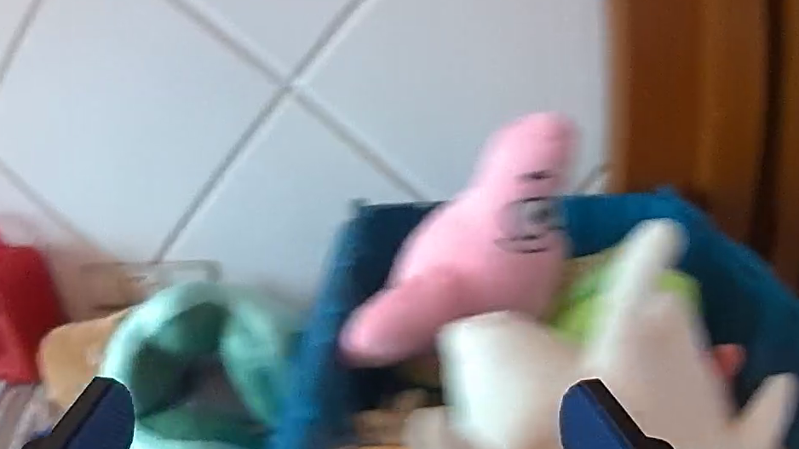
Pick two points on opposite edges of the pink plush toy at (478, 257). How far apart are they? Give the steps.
True size ≈ 11.2 cm
Endpoints: (428, 216), (544, 312)
Size in the image = √((544 − 428)² + (312 − 216)²) = 151 px
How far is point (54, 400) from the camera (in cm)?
76.1
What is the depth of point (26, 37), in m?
0.70
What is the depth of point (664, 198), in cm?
56.0
